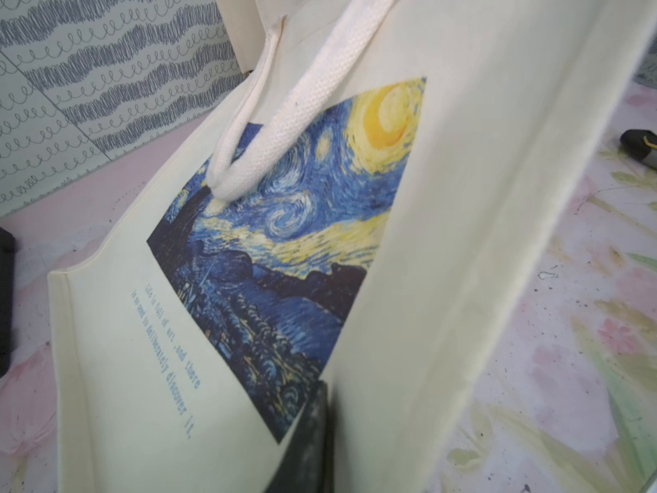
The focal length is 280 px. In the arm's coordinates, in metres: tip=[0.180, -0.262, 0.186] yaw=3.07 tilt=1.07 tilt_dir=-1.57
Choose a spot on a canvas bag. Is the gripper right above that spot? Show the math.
Canvas bag: pixel (405, 127)
Spot straight below the gripper: (344, 396)
Gap right in the image ≈ 0.030 m
Gap up in the image ≈ 0.084 m
Image right, in the arm's axes = (cos(yaw), sin(yaw)) = (cos(3.07), sin(3.07)) = (-0.997, 0.072)
Image up, in the arm's axes = (-sin(yaw), cos(yaw)) = (-0.072, -0.997)
Move = gap right × image right + gap up × image up = 0.030 × (-0.997, 0.072) + 0.084 × (-0.072, -0.997) = (-0.036, -0.082) m
Goal = tip + move = (0.180, -0.262) + (-0.036, -0.082) = (0.144, -0.344) m
Length of the move = √((-0.036)² + (-0.082)²) = 0.090 m
Lined up (within 0.02 m)? 0.090 ≥ 0.02, so no
